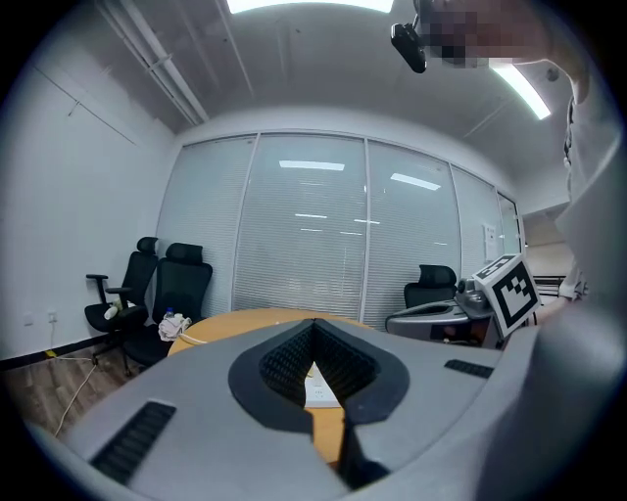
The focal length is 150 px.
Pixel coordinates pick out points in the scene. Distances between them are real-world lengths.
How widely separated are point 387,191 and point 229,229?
1.39 metres

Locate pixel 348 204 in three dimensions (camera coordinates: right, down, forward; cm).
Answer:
(29.0, -34.4, 114.7)

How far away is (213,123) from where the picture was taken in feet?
4.09

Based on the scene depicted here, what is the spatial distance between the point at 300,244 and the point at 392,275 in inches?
30.62

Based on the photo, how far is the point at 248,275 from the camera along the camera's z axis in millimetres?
1112

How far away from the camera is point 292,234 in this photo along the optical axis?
3.719ft

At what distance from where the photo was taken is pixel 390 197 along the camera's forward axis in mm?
1149

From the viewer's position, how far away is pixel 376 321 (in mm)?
1055

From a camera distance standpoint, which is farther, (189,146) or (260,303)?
(189,146)

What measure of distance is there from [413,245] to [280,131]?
1617 mm

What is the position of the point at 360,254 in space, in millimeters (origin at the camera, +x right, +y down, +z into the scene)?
(370, 59, 1111)

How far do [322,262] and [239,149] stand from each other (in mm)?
1358

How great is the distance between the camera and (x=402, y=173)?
1.17m

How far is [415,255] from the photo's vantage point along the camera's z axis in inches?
43.38

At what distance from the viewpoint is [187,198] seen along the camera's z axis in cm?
117.4

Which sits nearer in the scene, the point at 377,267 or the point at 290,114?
the point at 377,267
